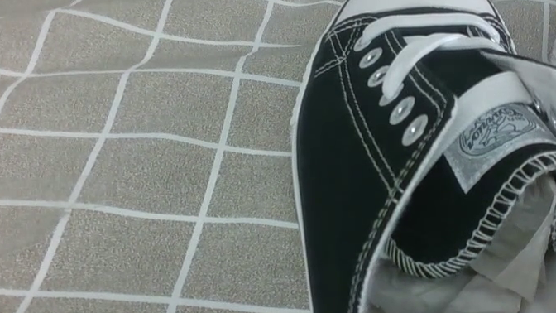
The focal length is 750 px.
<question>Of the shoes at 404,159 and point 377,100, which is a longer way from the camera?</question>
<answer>point 377,100</answer>
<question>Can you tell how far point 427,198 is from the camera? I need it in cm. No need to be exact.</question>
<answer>20</answer>
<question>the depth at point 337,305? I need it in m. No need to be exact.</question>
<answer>0.19</answer>
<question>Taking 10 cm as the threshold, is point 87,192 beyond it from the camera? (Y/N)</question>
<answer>Y</answer>
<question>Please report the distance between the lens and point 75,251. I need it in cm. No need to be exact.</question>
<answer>28</answer>
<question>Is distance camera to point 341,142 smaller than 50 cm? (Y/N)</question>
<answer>Y</answer>
